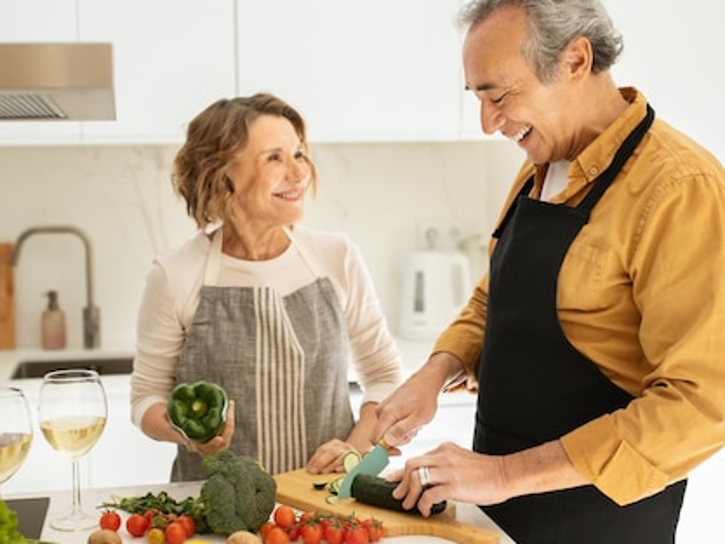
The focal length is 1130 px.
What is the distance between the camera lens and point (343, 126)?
352cm

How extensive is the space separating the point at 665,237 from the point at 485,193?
237 centimetres

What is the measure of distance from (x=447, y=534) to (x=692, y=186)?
647mm

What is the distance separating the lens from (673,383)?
1.68 m

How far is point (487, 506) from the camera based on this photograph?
2.07m

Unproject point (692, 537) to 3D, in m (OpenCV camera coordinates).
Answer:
(0.96, 0.78, 3.36)

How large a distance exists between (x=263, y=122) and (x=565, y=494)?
1.00 m

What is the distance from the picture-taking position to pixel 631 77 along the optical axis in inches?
131

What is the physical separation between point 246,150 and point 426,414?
0.73m

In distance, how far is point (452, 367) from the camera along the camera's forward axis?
2179 mm

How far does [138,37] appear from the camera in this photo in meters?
3.37

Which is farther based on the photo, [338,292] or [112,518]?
[338,292]

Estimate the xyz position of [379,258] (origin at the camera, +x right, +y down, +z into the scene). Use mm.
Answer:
(61, -50, 4053)

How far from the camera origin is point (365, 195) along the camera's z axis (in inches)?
159

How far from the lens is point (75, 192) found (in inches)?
151

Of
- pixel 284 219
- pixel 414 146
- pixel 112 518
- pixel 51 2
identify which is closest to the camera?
pixel 112 518

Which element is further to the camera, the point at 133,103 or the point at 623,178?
the point at 133,103

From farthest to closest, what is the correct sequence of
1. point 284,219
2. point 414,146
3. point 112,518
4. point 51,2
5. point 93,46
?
1. point 414,146
2. point 51,2
3. point 284,219
4. point 112,518
5. point 93,46

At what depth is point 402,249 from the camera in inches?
160

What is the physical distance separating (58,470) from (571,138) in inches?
77.2

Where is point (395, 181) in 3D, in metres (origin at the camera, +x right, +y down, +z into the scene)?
(0.12, -0.32, 4.06)

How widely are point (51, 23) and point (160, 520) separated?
82.2 inches

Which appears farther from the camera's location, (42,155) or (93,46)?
(42,155)
